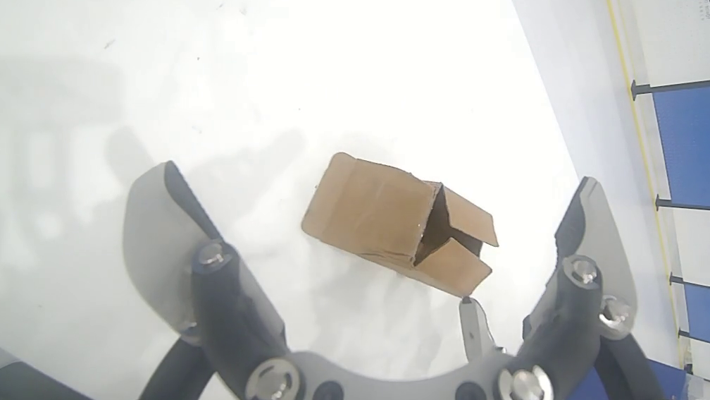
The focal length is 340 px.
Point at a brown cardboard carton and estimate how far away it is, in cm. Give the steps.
Position in the image: (412, 226)
Edges: (388, 266), (423, 180)
Size in the image = √((423 − 388)² + (266 − 180)²) = 93 px
Physical size ≈ 7.3 cm
Depth = focal length × physical size / size in the image = 340 × 7.3 / 93 = 26.7 cm
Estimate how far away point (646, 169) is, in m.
3.483
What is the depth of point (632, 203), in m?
3.191
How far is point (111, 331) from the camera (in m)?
0.197
